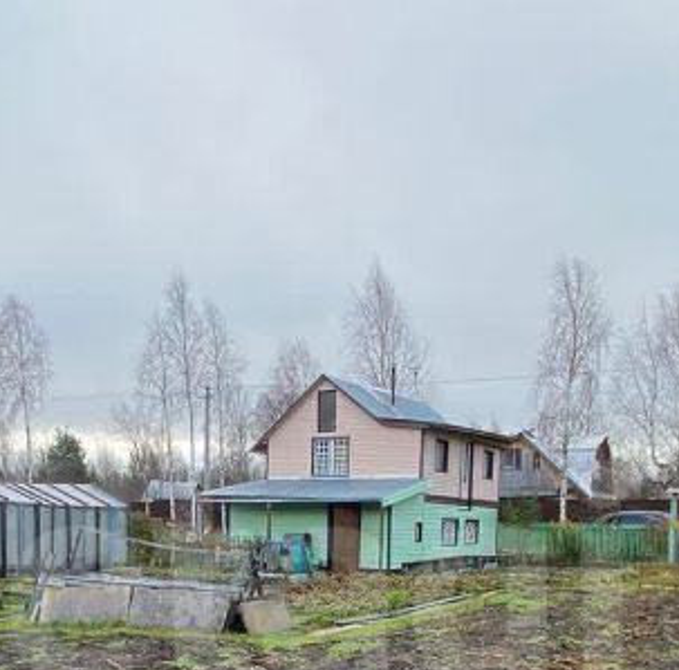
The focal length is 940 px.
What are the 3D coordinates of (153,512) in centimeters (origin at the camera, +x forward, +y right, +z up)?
(4527, -901, -862)

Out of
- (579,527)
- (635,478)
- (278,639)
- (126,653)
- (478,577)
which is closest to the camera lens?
(126,653)

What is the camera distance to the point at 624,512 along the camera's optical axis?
37.5m

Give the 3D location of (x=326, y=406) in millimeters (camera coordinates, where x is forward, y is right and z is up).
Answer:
(30504, -454, -2376)

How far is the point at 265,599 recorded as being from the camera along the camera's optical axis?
15.4m

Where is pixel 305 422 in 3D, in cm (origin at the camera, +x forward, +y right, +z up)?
(3079, -112, -291)

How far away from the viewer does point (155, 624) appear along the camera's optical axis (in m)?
14.7

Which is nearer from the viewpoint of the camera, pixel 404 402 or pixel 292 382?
pixel 404 402

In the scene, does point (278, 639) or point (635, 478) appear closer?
point (278, 639)

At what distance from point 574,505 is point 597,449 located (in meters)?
6.46

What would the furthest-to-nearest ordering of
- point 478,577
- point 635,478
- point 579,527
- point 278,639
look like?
point 635,478 > point 579,527 > point 478,577 > point 278,639

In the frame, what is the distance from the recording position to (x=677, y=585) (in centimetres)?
1982

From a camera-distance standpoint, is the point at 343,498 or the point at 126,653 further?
the point at 343,498

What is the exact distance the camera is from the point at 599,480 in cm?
4936

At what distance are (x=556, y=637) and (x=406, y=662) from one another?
10.4 feet

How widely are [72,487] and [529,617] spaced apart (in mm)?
13773

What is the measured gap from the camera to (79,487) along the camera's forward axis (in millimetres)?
25273

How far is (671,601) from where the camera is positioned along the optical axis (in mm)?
18058

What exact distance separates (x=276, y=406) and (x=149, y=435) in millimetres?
7683

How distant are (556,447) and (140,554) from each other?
64.0 ft

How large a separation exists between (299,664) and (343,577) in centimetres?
1458

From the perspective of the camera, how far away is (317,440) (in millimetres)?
30525

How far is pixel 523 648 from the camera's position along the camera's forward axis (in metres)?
12.3
